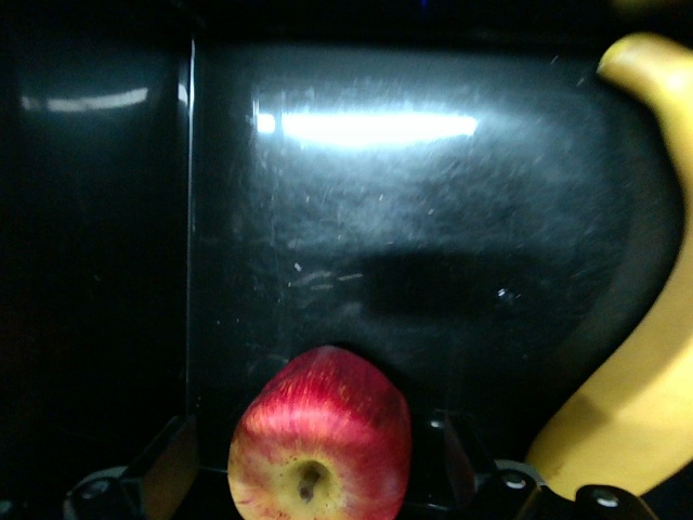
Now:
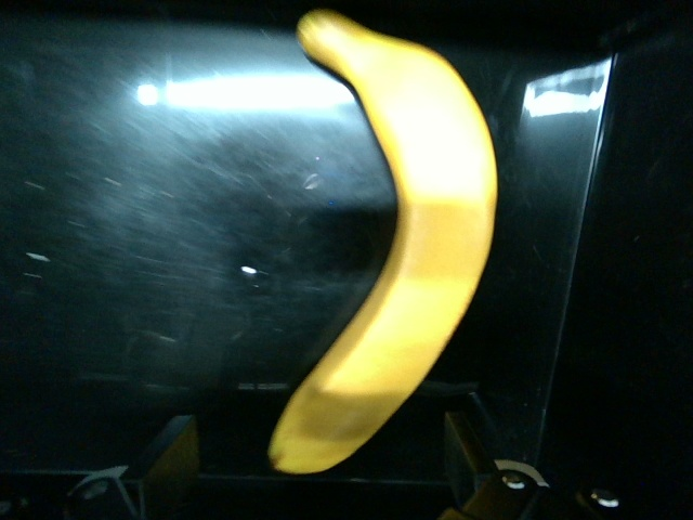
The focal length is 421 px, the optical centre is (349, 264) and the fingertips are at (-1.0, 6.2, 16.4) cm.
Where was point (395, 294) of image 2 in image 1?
out of view
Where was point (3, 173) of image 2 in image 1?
[283, 186]
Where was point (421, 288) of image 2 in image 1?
out of view
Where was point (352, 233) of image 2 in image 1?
[618, 261]
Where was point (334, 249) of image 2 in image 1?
[595, 277]
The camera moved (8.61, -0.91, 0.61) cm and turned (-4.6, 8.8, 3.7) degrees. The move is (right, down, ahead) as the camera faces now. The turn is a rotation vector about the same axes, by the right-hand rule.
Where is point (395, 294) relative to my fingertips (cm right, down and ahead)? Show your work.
In image 1: out of view, so can't triangulate
Depth by eye ≈ 16.1 cm
Right of the camera = (x - centre x) * depth / focal length = (395 - 349) * 16.1 / 421 = 1.8 cm
Down from the camera = (y - centre y) * depth / focal length = (294 - 264) * 16.1 / 421 = 1.1 cm
Offset = (right, down, depth) - fingertips = (1.8, 1.1, 16.1) - (-1.0, 6.2, 16.4) = (2.8, -5.1, -0.3) cm
Is that point where the fingertips would close? no
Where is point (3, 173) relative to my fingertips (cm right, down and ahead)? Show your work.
In image 1: (283, 186)
Lens distortion: small
Without the rotation = (283, 186) rotated by (4.6, -8.8, -3.7) degrees = (206, 154)
Parallax in x = 206 - 3 = 203 px
Pixels from centre = 206 - 349 = -143 px
Depth = (focal length * move right - pixels from centre * move ahead) / parallax = (421 * 8.61 - (-143) * 0.61) / 203 = (3624.81 - (-87.23)) / 203 = 3712.04 / 203 = 18.3 cm
Right of the camera ≈ -15.2 cm
Down from the camera ≈ -4.0 cm
Offset = (right, down, depth) - fingertips = (-15.2, -4.0, 18.3) - (-1.0, 6.2, 16.4) = (-14.2, -10.2, 1.9) cm
Is that point where the fingertips would close? no
